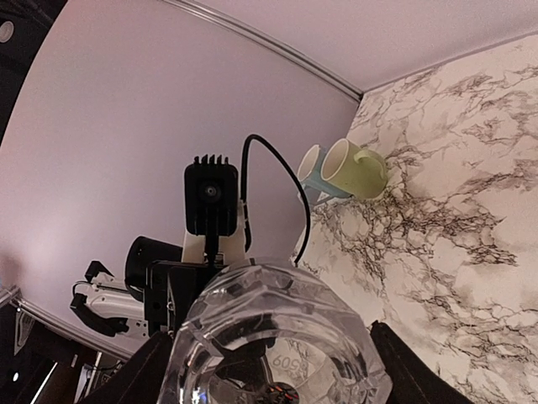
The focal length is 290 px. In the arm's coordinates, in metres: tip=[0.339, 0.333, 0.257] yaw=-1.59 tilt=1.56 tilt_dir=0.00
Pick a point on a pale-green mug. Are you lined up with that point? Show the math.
Pale-green mug: pixel (356, 170)
Where the gripper would land, going straight down: (510, 385)
Gap right in the picture: about 0.011 m (measured in the arm's xy plane; from this camera angle, the point appears left of the landing spot)
Gap up in the picture: about 0.366 m
Picture right, in the arm's axes = (cos(yaw), sin(yaw)) = (cos(-1.59), sin(-1.59)) = (-0.019, -1.000)
Picture up, in the arm's axes = (-sin(yaw), cos(yaw)) = (1.000, -0.019)
Move = gap right * picture right + gap up * picture up = 0.011 * (-0.019, -1.000) + 0.366 * (1.000, -0.019) = (0.366, -0.018) m
Target = tip + move = (0.339, 0.333) + (0.366, -0.018) = (0.705, 0.315) m
Distance to move = sqrt(0.366^2 + (-0.018)^2) = 0.366 m
Lined up (within 0.02 m)? 0.366 >= 0.02, so no
